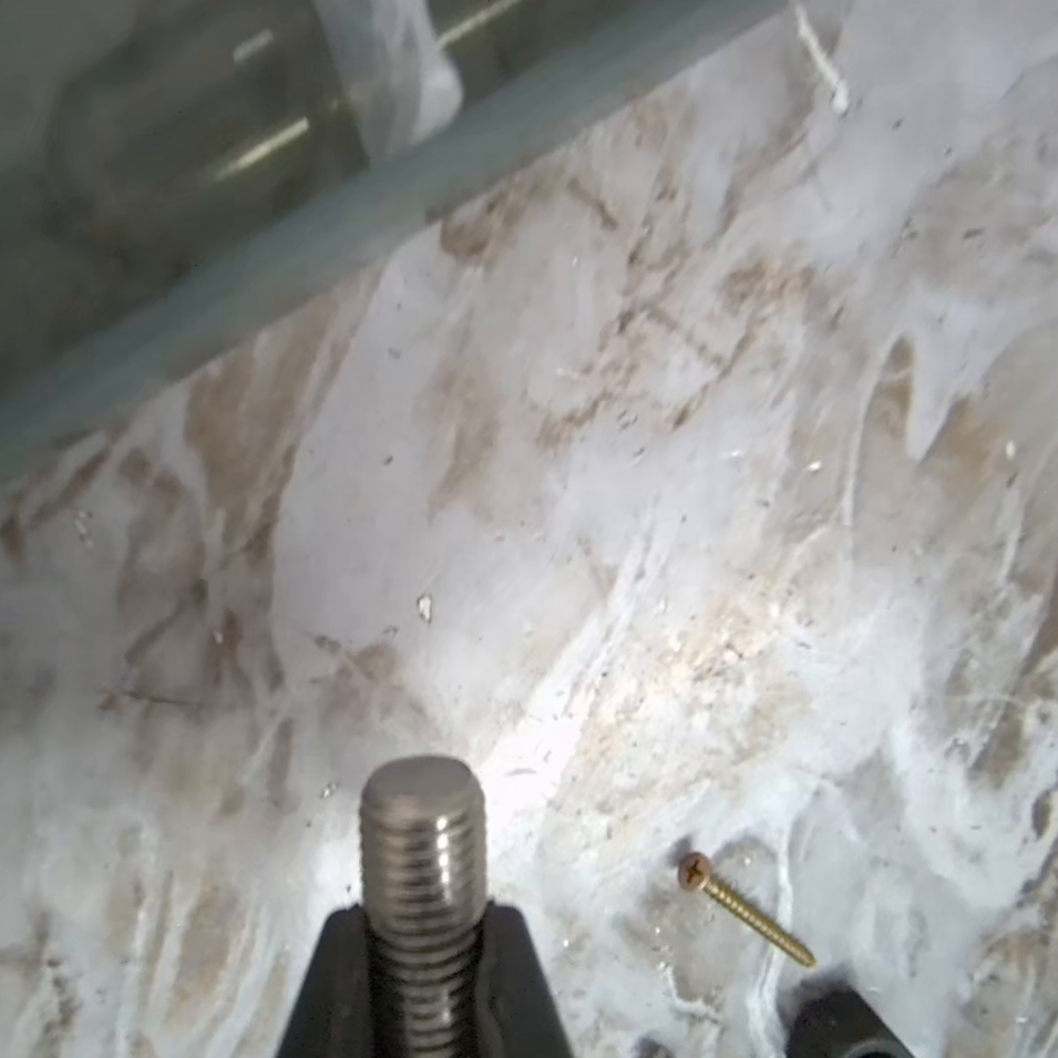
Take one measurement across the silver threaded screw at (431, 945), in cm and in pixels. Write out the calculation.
Actual size ≈ 1.3 cm
Edges: (371, 948), (478, 944)
Size in pixels = √((478 - 371)² + (948 - 944)²) = 107 px
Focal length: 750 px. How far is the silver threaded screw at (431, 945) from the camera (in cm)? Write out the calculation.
Distance = focal length · actual size / size in pixels = 750 · 1.3 / 107 = 9.1 cm
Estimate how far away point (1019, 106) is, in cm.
13.3
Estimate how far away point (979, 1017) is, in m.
0.167
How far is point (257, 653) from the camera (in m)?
0.132
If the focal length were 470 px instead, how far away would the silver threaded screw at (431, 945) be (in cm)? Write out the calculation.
Distance = focal length · actual size / size in pixels = 470 · 1.3 / 107 = 5.7 cm
